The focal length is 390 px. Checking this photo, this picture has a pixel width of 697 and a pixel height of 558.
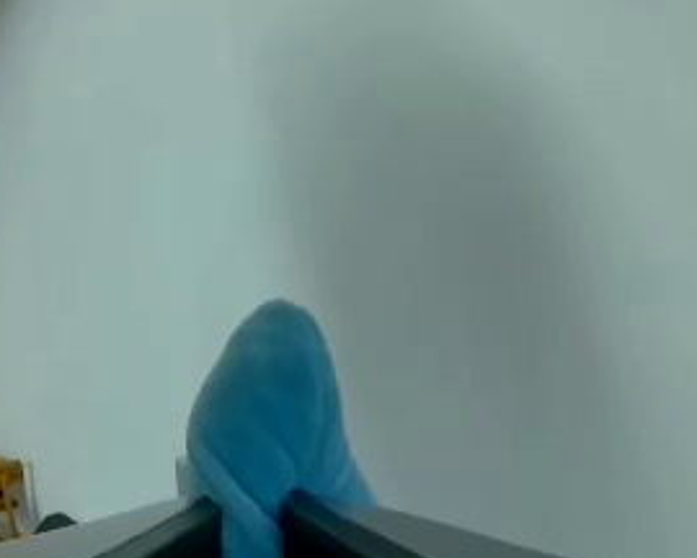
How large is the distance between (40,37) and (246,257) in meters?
0.993

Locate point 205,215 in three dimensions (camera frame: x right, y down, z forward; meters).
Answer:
(-0.172, -0.079, 0.451)

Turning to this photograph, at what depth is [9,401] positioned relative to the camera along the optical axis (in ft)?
2.795

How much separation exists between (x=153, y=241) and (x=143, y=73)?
275 millimetres

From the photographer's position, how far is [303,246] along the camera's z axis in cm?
38.6

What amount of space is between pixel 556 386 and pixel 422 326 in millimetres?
115

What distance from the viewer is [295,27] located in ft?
1.271

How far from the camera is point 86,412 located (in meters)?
0.619

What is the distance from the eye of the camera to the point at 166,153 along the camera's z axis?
0.489 metres

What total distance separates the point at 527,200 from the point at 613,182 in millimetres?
63

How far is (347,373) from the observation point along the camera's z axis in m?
0.364

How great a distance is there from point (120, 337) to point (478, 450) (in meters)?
0.532

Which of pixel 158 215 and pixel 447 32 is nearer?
pixel 447 32

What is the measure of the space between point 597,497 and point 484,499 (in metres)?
0.091

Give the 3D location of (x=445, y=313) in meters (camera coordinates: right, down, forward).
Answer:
(0.079, 0.028, 0.324)

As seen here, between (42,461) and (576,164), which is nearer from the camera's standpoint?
(576,164)

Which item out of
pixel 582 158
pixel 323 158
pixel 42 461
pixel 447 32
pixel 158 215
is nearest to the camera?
pixel 582 158

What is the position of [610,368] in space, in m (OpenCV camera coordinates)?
(0.193, 0.061, 0.268)

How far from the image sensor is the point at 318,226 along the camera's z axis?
1.242 ft

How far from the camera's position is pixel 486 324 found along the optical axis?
1.016 feet

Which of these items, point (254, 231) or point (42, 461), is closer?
point (254, 231)

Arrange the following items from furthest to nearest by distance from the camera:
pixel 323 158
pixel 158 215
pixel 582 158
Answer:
pixel 158 215
pixel 323 158
pixel 582 158

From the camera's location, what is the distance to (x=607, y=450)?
26.5cm
